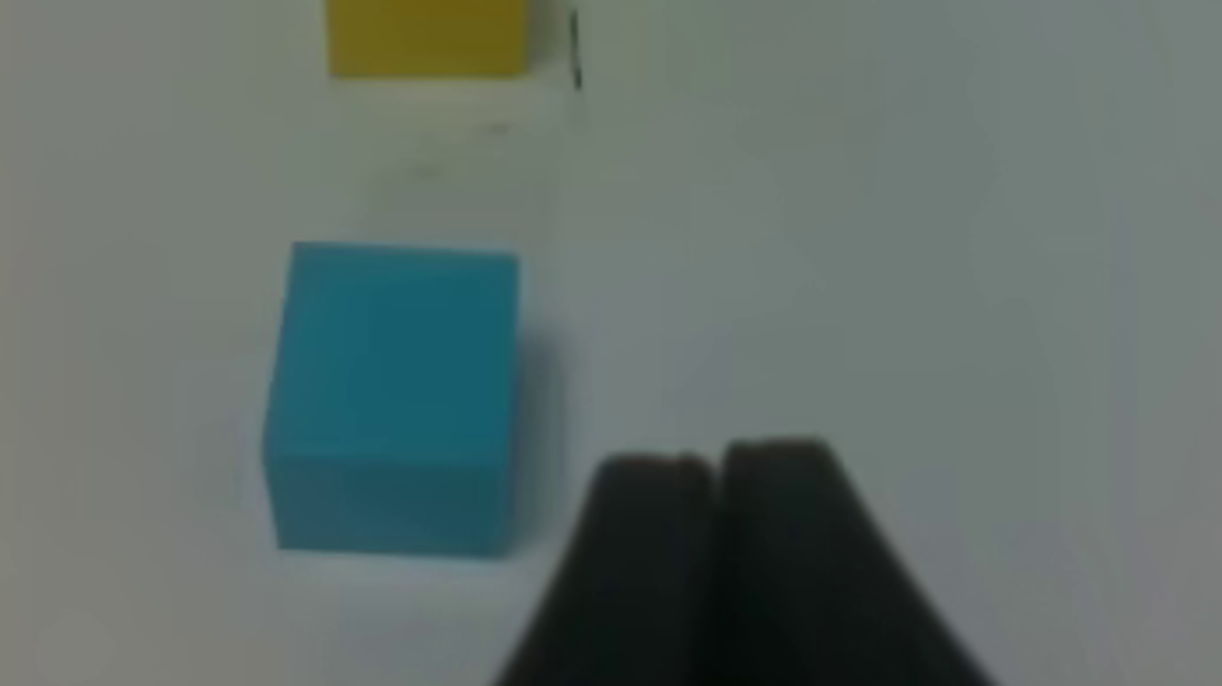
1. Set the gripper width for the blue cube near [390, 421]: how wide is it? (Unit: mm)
40
